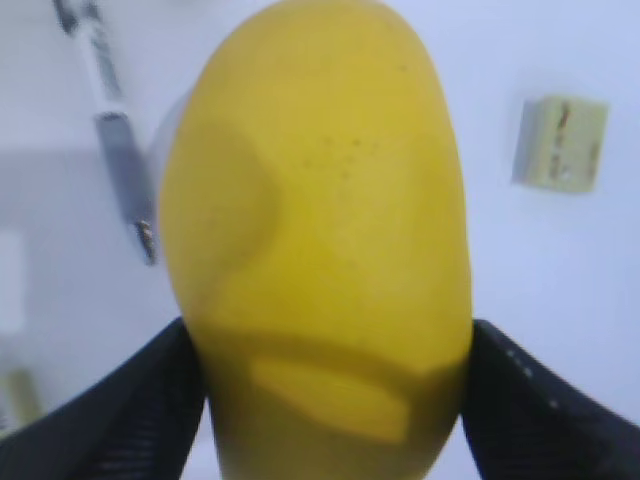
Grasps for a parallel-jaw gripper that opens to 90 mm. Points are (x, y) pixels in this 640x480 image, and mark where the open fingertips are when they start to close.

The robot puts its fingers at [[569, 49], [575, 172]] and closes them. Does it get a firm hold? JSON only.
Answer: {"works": false, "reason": "finger_hits_object"}

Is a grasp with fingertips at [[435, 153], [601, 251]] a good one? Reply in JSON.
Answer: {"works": false, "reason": "slips"}

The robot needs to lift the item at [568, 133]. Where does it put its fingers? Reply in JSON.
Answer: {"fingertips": [[500, 137], [619, 156]]}

